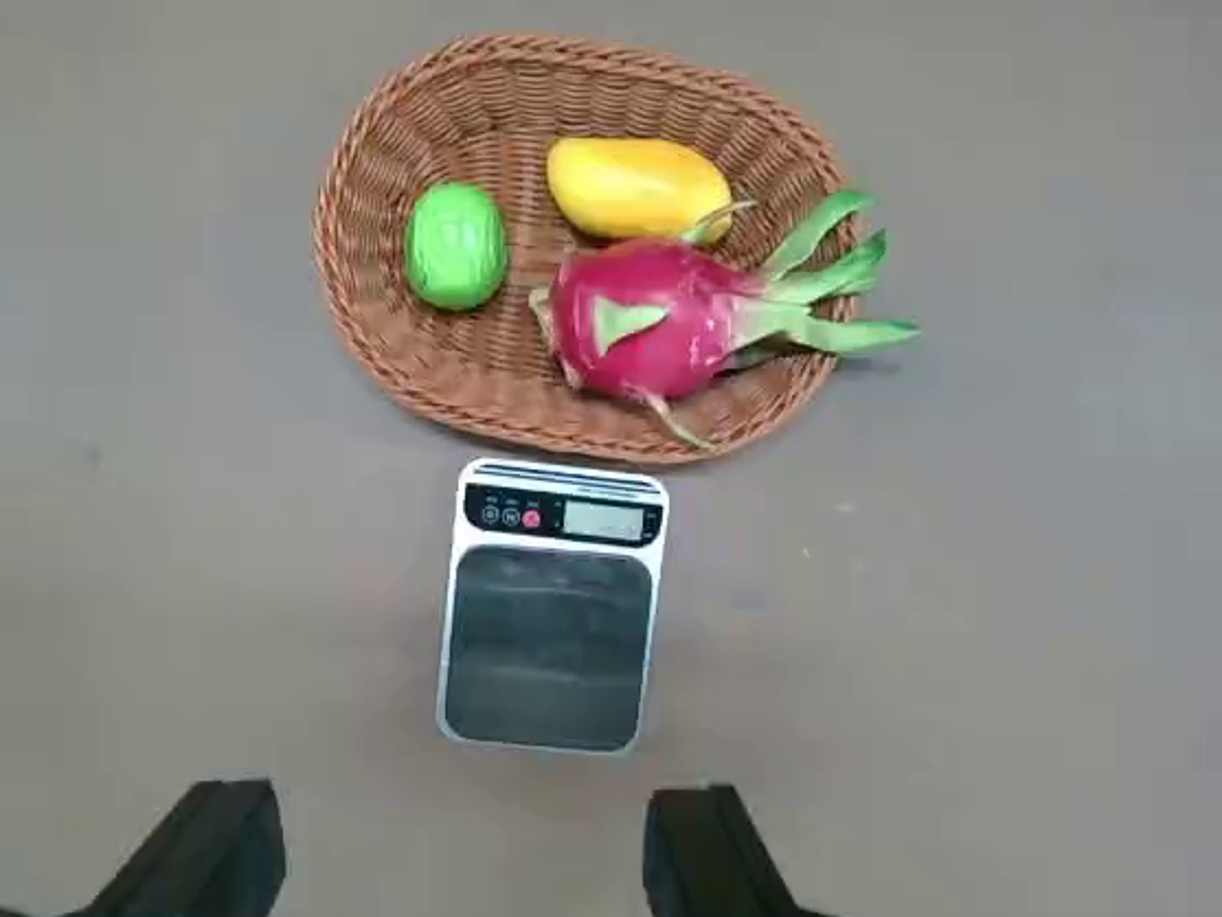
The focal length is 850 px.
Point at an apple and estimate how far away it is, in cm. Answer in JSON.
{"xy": [459, 246], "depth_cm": 51.9}
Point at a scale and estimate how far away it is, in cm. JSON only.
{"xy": [553, 608], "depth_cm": 60.0}
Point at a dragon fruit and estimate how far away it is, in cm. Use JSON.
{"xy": [670, 319], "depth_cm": 47.9}
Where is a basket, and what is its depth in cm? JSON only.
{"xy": [382, 156], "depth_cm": 54.9}
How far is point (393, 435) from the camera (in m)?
0.610
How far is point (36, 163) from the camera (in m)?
0.587
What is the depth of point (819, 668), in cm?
63.1
